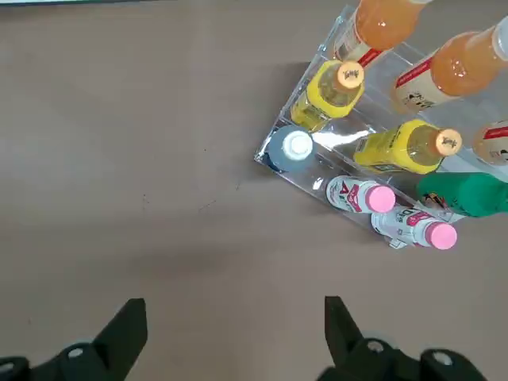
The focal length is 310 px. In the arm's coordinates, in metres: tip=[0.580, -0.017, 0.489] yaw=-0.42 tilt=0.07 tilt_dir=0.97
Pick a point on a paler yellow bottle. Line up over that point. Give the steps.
Paler yellow bottle: at (415, 147)
Going straight down, the gripper lands at: (248, 208)
Error right in the image ≈ 0.198 m
Error up in the image ≈ 0.097 m
Image right, in the arm's axes = (cos(yaw), sin(yaw)) = (cos(-0.42), sin(-0.42)) = (0.913, -0.408)
Image up, in the arm's axes = (-sin(yaw), cos(yaw)) = (0.408, 0.913)
Move = error right * image right + error up * image up = 0.198 * (0.913, -0.408) + 0.097 * (0.408, 0.913) = (0.220, 0.008) m
New position = tip + move = (0.580, -0.017) + (0.220, 0.008) = (0.800, -0.009) m
Distance to move = sqrt(0.220^2 + 0.008^2) = 0.220 m
Lined up before the move (within 0.02 m)? 0.220 >= 0.02, so no
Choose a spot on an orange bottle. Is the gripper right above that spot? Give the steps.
Orange bottle: at (470, 61)
Going straight down, the gripper lands at: (248, 208)
Error right in the image ≈ 0.217 m
Error up in the image ≈ 0.172 m
Image right, in the arm's axes = (cos(yaw), sin(yaw)) = (cos(-0.42), sin(-0.42)) = (0.913, -0.408)
Image up, in the arm's axes = (-sin(yaw), cos(yaw)) = (0.408, 0.913)
Move = error right * image right + error up * image up = 0.217 * (0.913, -0.408) + 0.172 * (0.408, 0.913) = (0.268, 0.068) m
New position = tip + move = (0.580, -0.017) + (0.268, 0.068) = (0.848, 0.051) m
Distance to move = sqrt(0.268^2 + 0.068^2) = 0.276 m
Lined up (within 0.02 m)? 0.276 >= 0.02, so no
